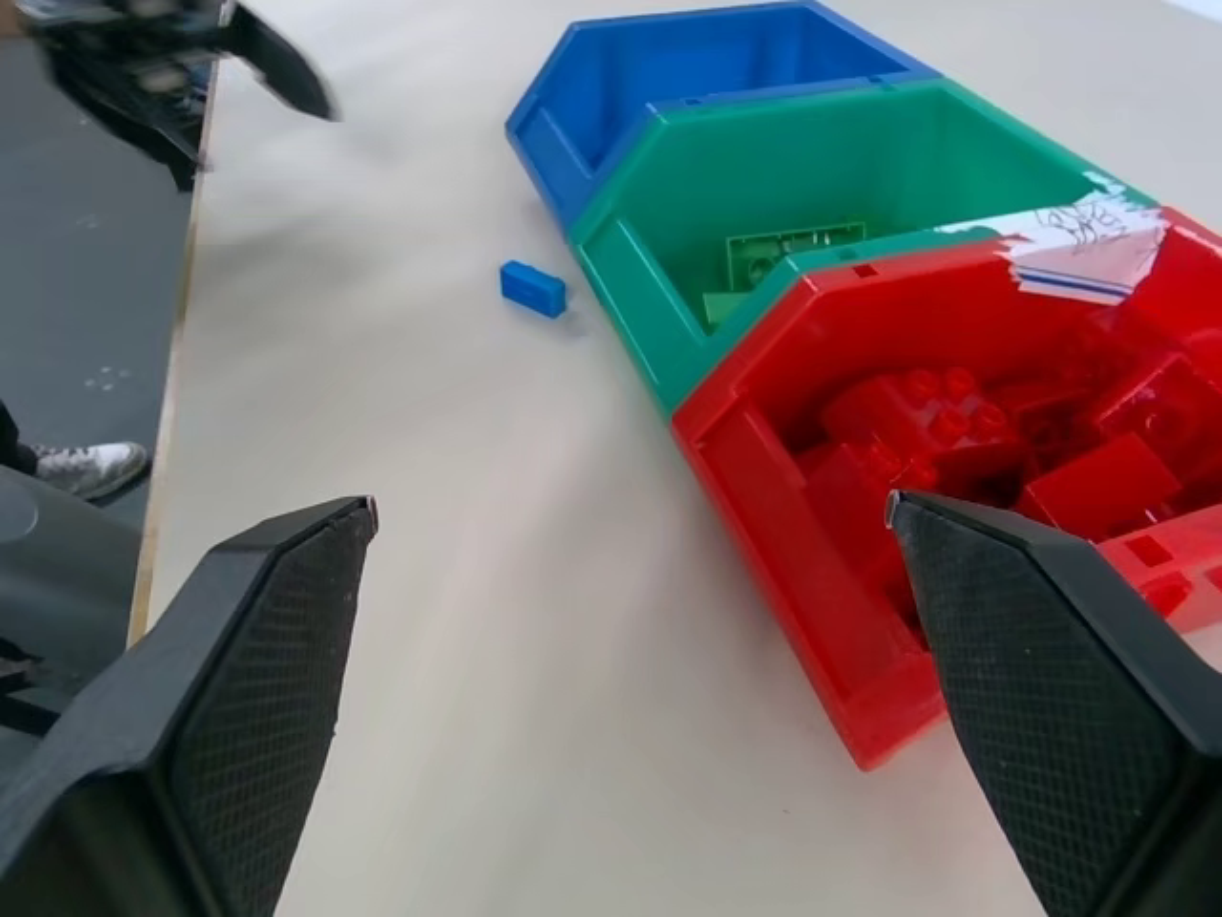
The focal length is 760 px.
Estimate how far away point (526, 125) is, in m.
0.39
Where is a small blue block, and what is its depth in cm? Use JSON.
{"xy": [531, 287], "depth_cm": 33.2}
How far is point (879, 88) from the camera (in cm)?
31.9
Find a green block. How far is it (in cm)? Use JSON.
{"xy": [884, 163], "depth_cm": 34.0}
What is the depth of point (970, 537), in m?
0.08
